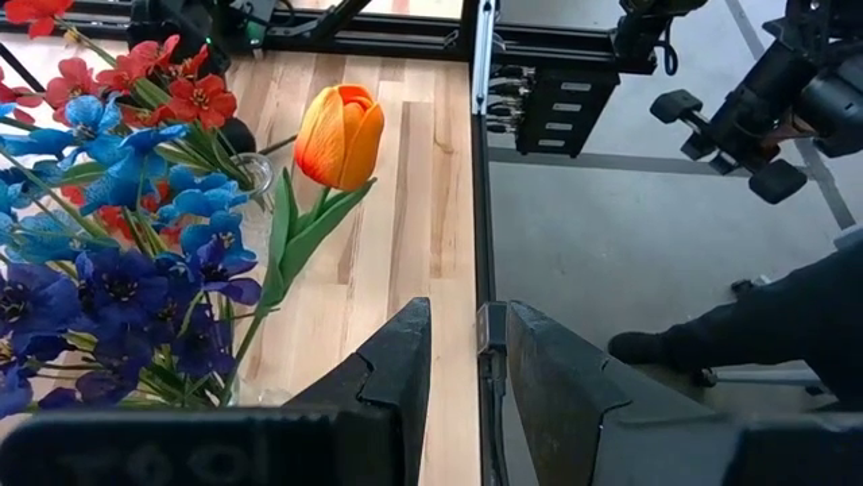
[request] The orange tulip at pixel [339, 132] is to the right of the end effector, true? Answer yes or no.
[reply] no
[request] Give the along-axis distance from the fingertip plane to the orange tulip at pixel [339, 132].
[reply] roughly 3.2 in
